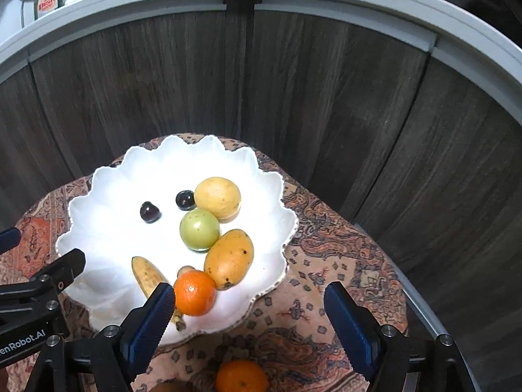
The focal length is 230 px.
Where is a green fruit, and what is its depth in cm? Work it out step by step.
Location: (200, 226)
Opposite edges: (185, 243), (213, 215)
Size in the image = √((213 - 185)² + (243 - 215)²) = 40 px
Physical size ≈ 4.7 cm
Distance = focal length × physical size / size in the image = 230 × 4.7 / 40 = 27.0 cm
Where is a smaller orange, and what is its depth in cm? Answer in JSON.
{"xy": [240, 381], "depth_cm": 16.1}
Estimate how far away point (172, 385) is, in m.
0.159
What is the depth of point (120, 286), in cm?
22.8
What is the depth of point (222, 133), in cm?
56.4
